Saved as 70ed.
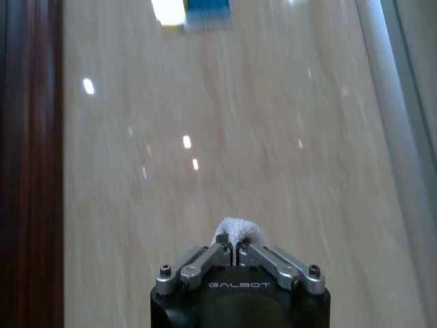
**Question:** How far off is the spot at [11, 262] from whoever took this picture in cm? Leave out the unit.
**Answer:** 27.8

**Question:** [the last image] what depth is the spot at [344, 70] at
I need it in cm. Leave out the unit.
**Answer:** 34.6

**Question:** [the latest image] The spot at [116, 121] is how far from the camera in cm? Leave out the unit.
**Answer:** 32.5

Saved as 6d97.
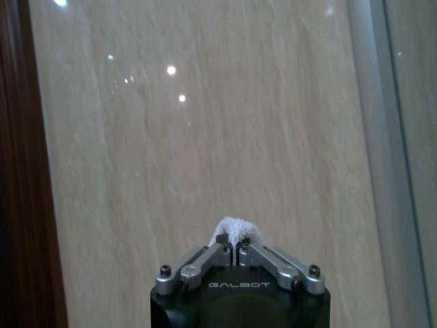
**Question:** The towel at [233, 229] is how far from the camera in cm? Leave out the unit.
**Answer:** 18.7

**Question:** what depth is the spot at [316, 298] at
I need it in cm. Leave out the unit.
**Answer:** 11.6

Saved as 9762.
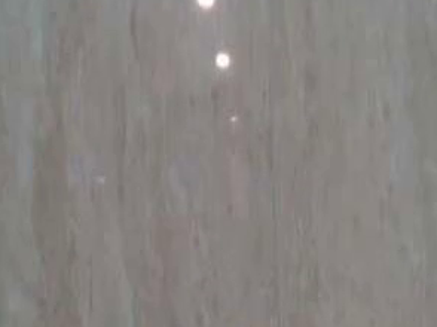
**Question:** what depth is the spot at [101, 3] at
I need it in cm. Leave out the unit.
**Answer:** 33.3

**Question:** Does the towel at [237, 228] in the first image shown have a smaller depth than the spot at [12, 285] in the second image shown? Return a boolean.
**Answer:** true

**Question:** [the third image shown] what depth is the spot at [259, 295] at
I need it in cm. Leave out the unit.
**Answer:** 30.2

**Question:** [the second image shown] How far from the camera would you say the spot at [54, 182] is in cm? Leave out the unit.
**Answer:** 31.6

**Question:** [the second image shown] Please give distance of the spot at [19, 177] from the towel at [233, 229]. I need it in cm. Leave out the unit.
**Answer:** 31.1

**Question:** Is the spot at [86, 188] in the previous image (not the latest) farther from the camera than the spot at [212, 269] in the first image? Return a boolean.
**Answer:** true

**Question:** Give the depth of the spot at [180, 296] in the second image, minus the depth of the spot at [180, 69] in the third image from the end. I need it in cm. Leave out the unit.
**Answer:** -22.7

